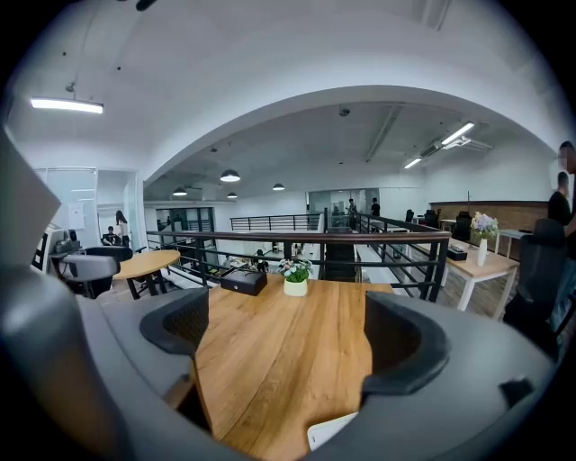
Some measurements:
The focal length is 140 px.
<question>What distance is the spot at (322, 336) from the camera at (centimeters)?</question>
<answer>~39.7 centimeters</answer>
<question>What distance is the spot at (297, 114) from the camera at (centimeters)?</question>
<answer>~283.3 centimeters</answer>
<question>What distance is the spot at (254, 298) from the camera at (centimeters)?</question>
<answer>~65.2 centimeters</answer>
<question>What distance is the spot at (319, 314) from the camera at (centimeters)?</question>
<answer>~51.0 centimeters</answer>
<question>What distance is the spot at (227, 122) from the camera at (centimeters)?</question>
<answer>~116.3 centimeters</answer>
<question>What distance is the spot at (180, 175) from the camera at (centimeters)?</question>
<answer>~513.3 centimeters</answer>
